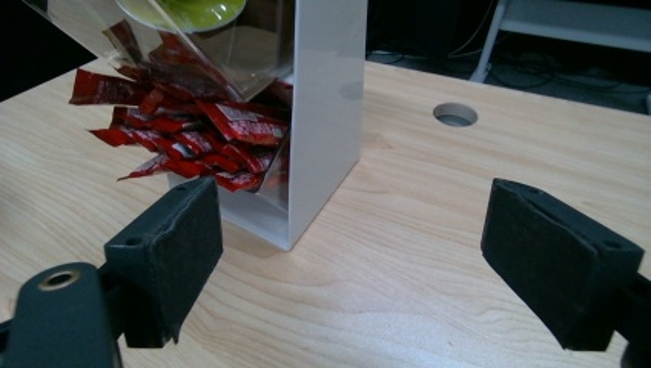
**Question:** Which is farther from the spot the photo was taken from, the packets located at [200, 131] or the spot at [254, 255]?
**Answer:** spot at [254, 255]

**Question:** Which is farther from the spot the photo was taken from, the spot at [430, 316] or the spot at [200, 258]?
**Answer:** spot at [430, 316]

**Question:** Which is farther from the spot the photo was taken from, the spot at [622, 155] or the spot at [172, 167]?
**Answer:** spot at [622, 155]

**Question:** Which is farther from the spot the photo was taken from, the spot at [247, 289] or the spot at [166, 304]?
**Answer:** spot at [247, 289]

